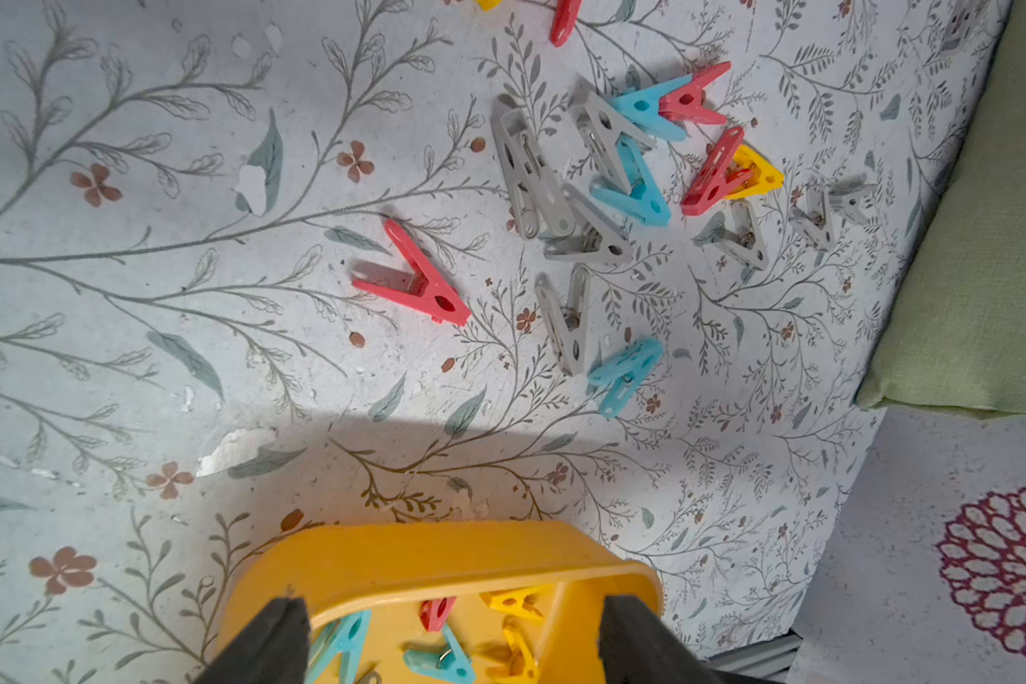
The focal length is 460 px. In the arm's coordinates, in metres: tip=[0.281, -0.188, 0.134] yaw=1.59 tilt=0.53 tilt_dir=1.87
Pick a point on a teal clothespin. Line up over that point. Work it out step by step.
Teal clothespin: pixel (645, 205)
Spot straight below the gripper: (322, 396)
Gap right in the image ≈ 0.179 m
Gap up in the image ≈ 0.075 m
Image right, in the arm's axes = (cos(yaw), sin(yaw)) = (cos(1.59), sin(1.59)) = (-0.019, 1.000)
Image up, in the arm's axes = (-sin(yaw), cos(yaw)) = (-1.000, -0.019)
Move = gap right × image right + gap up × image up = 0.179 × (-0.019, 1.000) + 0.075 × (-1.000, -0.019) = (-0.078, 0.178) m
Goal = tip + move = (0.281, -0.188) + (-0.078, 0.178) = (0.203, -0.010) m
Length of the move = √((-0.078)² + 0.178²) = 0.194 m
Already lined up (within 0.02 m)? 0.194 ≥ 0.02, so no
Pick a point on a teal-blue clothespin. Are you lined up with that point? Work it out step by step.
Teal-blue clothespin: pixel (622, 373)
Spot straight below the gripper: (322, 396)
Gap right in the image ≈ 0.178 m
Gap up in the image ≈ -0.018 m, ignoring height (the point only appears above the landing spot because of the viewpoint)
Image right, in the arm's axes = (cos(yaw), sin(yaw)) = (cos(1.59), sin(1.59)) = (-0.019, 1.000)
Image up, in the arm's axes = (-sin(yaw), cos(yaw)) = (-1.000, -0.019)
Move = gap right × image right + gap up × image up = 0.178 × (-0.019, 1.000) + (-0.018) × (-1.000, -0.019) = (0.015, 0.178) m
Goal = tip + move = (0.281, -0.188) + (0.015, 0.178) = (0.296, -0.010) m
Length of the move = √(0.015² + 0.178²) = 0.179 m
Lined up (within 0.02 m)? 0.179 ≥ 0.02, so no
